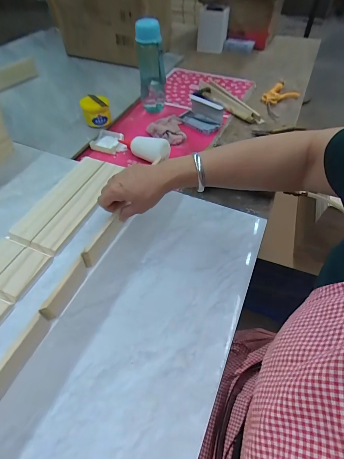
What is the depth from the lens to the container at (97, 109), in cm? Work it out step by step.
Edge pixels: (95, 95), (95, 128)
Physical size across the line of sight: about 9.6 cm
Size in the image = 128 - 95 = 33 px
Focal length: about 260 px
Depth = focal length * physical size / size in the image = 260 * 9.6 / 33 = 75.6 cm
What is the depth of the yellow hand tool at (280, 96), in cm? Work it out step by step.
Edge pixels: (262, 102), (299, 92)
Physical size across the line of sight: about 13.0 cm
Size in the image = sqrt((299 - 262)^2 + (102 - 92)^2) = 38 px
Depth = focal length * physical size / size in the image = 260 * 13.0 / 38 = 88.9 cm
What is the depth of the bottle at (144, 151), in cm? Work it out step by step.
Edge pixels: (118, 140), (170, 146)
Physical size across the line of sight: about 13.8 cm
Size in the image = sqrt((170 - 118)^2 + (146 - 140)^2) = 52 px
Depth = focal length * physical size / size in the image = 260 * 13.8 / 52 = 69.0 cm
